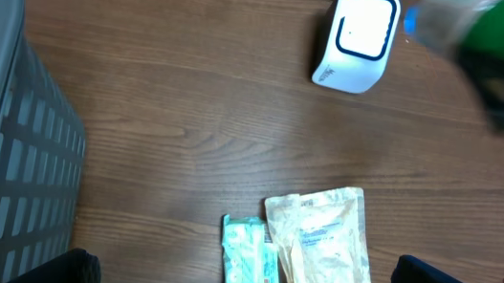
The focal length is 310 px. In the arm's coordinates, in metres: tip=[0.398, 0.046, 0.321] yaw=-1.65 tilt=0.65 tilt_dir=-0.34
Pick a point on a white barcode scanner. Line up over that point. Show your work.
White barcode scanner: at (361, 17)
Spot straight below the gripper: (196, 223)
Offset right in the image ~ 0.208 m
Offset up in the image ~ 0.272 m
Image right, in the arm's axes = (cos(yaw), sin(yaw)) = (cos(-1.65), sin(-1.65)) = (-0.079, -0.997)
Image up, in the arm's axes = (-sin(yaw), cos(yaw)) = (0.997, -0.079)
Move = offset right * image right + offset up * image up = 0.208 * (-0.079, -0.997) + 0.272 * (0.997, -0.079) = (0.255, -0.229) m
Target = tip + move = (0.398, 0.046) + (0.255, -0.229) = (0.653, -0.183) m
Distance to move = sqrt(0.255**2 + (-0.229)**2) = 0.343 m
Already lined up (within 0.02 m)? 0.343 >= 0.02, so no
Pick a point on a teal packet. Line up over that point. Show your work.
Teal packet: at (249, 249)
Spot straight below the gripper: (196, 223)
Offset right in the image ~ 0.068 m
Offset up in the image ~ -0.032 m
Image right, in the arm's axes = (cos(yaw), sin(yaw)) = (cos(-1.65), sin(-1.65)) = (-0.079, -0.997)
Image up, in the arm's axes = (-sin(yaw), cos(yaw)) = (0.997, -0.079)
Move = offset right * image right + offset up * image up = 0.068 * (-0.079, -0.997) + (-0.032) * (0.997, -0.079) = (-0.037, -0.065) m
Target = tip + move = (0.398, 0.046) + (-0.037, -0.065) = (0.361, -0.019) m
Distance to move = sqrt((-0.037)**2 + (-0.065)**2) = 0.075 m
Already lined up (within 0.02 m)? 0.075 >= 0.02, so no
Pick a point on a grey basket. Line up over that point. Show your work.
Grey basket: at (10, 132)
Spot straight below the gripper: (196, 223)
Offset right in the image ~ -0.120 m
Offset up in the image ~ 0.063 m
Image right, in the arm's axes = (cos(yaw), sin(yaw)) = (cos(-1.65), sin(-1.65)) = (-0.079, -0.997)
Image up, in the arm's axes = (-sin(yaw), cos(yaw)) = (0.997, -0.079)
Move = offset right * image right + offset up * image up = -0.120 * (-0.079, -0.997) + 0.063 * (0.997, -0.079) = (0.072, 0.115) m
Target = tip + move = (0.398, 0.046) + (0.072, 0.115) = (0.470, 0.161) m
Distance to move = sqrt(0.072**2 + 0.115**2) = 0.136 m
Already lined up (within 0.02 m)? 0.136 >= 0.02, so no
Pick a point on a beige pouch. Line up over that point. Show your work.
Beige pouch: at (315, 220)
Spot straight below the gripper: (196, 223)
Offset right in the image ~ 0.158 m
Offset up in the image ~ 0.005 m
Image right, in the arm's axes = (cos(yaw), sin(yaw)) = (cos(-1.65), sin(-1.65)) = (-0.079, -0.997)
Image up, in the arm's axes = (-sin(yaw), cos(yaw)) = (0.997, -0.079)
Move = offset right * image right + offset up * image up = 0.158 * (-0.079, -0.997) + 0.005 * (0.997, -0.079) = (-0.007, -0.158) m
Target = tip + move = (0.398, 0.046) + (-0.007, -0.158) = (0.391, -0.112) m
Distance to move = sqrt((-0.007)**2 + (-0.158)**2) = 0.158 m
Already lined up (within 0.02 m)? 0.158 >= 0.02, so no
